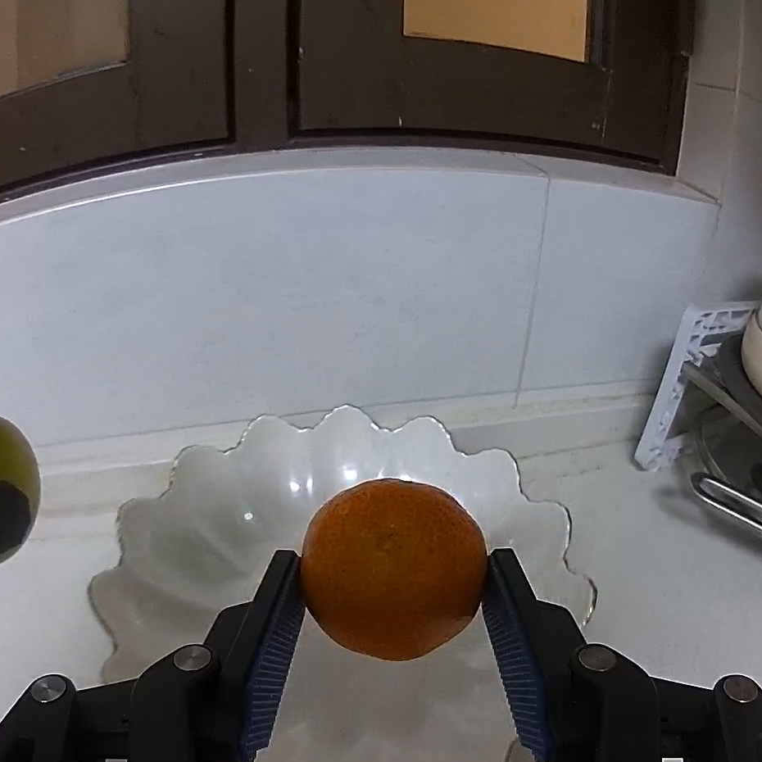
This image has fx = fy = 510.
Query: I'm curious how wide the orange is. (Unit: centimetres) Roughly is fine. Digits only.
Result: 4
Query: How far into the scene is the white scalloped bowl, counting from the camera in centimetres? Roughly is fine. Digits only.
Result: 24
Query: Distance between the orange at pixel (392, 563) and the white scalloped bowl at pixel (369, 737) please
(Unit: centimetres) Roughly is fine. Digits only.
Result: 20
